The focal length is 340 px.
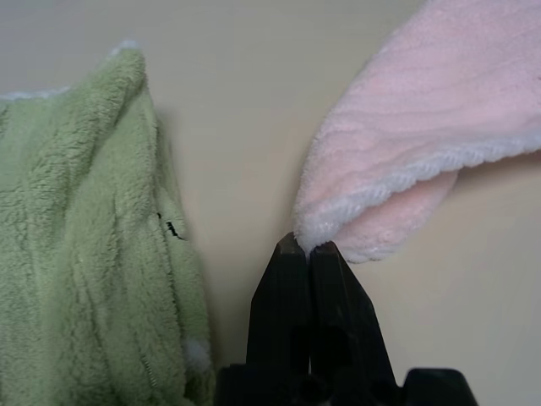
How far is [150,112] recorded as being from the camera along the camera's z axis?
139mm

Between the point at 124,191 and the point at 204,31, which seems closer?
the point at 124,191

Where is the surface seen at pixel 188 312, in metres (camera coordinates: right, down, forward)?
(-0.028, 0.036, 0.113)

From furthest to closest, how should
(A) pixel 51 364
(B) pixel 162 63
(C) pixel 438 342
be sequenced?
(B) pixel 162 63
(C) pixel 438 342
(A) pixel 51 364

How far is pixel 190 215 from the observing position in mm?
157

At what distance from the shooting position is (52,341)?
0.091m

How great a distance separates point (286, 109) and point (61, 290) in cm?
14.9

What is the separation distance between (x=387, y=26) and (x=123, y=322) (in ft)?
0.870

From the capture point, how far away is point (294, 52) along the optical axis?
234 mm

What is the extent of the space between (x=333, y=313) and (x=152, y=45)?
241mm

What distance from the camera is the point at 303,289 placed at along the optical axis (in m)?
0.081

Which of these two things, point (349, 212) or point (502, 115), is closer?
point (349, 212)

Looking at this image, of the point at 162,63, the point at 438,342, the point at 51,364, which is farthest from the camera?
the point at 162,63

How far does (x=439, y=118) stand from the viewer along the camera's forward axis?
5.94 inches

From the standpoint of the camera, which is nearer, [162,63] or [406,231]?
[406,231]

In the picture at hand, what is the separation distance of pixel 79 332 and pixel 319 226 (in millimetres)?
75

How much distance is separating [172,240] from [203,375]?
0.159 feet

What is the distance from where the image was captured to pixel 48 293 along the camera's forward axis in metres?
0.096

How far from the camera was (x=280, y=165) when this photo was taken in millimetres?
173

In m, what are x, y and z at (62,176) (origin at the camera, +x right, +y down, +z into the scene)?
(-0.072, -0.010, 0.114)

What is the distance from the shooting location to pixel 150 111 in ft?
0.457

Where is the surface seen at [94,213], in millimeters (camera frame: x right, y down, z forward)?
(-58, 3, 110)

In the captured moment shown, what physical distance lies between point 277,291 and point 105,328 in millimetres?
53
